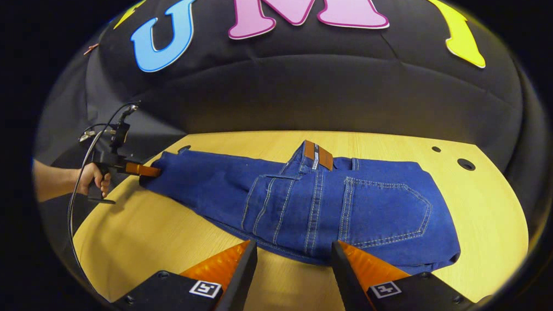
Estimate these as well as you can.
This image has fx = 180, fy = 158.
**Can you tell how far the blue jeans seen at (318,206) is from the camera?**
about 226 mm

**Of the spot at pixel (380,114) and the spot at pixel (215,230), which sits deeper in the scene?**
the spot at pixel (380,114)

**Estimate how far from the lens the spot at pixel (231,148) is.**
about 515 mm

